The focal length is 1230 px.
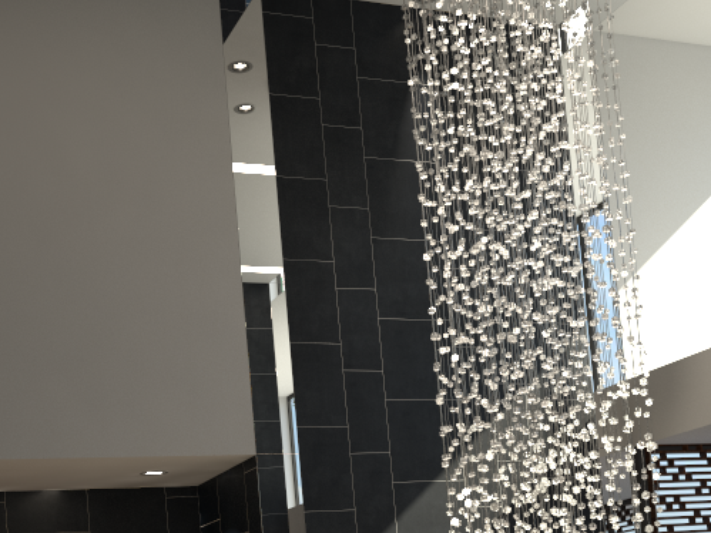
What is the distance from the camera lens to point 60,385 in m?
7.46

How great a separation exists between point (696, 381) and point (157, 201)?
377 cm

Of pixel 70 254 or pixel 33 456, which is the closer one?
pixel 33 456

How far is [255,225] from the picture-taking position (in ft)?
27.4

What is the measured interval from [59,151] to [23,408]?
5.36ft

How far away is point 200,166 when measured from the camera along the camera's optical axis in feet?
27.3

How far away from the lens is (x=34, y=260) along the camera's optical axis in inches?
301

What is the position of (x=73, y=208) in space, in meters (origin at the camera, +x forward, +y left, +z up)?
(7.86, 1.75, 0.35)

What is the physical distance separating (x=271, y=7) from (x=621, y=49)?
2822 mm

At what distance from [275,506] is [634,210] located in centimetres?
372

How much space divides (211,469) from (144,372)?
96cm

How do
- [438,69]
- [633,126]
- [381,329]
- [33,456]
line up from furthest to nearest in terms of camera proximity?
[633,126], [438,69], [381,329], [33,456]

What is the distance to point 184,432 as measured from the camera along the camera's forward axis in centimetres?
769

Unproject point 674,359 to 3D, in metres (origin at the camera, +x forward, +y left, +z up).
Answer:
(9.45, -2.39, -0.70)

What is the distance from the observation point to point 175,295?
796 cm

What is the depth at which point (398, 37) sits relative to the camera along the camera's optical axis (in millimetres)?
9254

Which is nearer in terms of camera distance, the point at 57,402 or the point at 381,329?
the point at 57,402

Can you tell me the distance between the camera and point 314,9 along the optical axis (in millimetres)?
9030

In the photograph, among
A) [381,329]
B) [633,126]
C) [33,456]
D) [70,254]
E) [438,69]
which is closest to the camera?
[33,456]

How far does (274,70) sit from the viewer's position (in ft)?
28.7

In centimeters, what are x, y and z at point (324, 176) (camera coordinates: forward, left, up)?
(867, 22, 58)

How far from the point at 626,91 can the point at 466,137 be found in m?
2.01

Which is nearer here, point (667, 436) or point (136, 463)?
point (136, 463)
